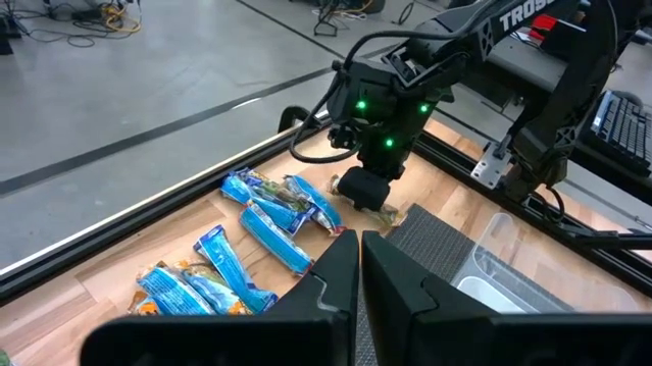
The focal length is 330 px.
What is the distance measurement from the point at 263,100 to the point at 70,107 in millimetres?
1070

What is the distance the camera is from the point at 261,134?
77.93 inches

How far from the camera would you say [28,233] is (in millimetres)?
1219

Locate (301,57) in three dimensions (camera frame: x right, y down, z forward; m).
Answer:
(-0.211, -1.085, 2.869)

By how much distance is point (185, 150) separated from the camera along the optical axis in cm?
173.1

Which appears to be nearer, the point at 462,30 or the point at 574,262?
the point at 462,30

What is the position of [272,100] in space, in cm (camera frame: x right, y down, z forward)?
(-36.3, -56.5, 227.2)

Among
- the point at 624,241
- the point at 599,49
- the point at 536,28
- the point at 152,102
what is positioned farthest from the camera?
the point at 152,102

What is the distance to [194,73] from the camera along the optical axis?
7.500 ft

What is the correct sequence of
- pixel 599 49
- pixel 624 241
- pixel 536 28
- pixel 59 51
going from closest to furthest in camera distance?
pixel 599 49
pixel 624 241
pixel 536 28
pixel 59 51

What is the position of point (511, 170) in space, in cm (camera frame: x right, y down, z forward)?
(34.8, -2.3, 61.2)

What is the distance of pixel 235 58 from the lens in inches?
101.42

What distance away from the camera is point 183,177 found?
1.593 metres

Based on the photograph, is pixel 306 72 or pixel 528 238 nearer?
pixel 528 238

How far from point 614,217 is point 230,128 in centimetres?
253.9

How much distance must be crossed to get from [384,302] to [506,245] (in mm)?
563

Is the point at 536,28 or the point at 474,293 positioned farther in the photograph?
the point at 536,28

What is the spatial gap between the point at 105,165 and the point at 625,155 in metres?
1.882

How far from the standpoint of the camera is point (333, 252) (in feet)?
0.284

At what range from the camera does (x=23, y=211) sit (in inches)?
50.39

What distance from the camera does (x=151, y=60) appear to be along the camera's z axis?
228.7 cm

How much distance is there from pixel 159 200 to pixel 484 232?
505 millimetres

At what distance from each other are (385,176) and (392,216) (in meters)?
0.097
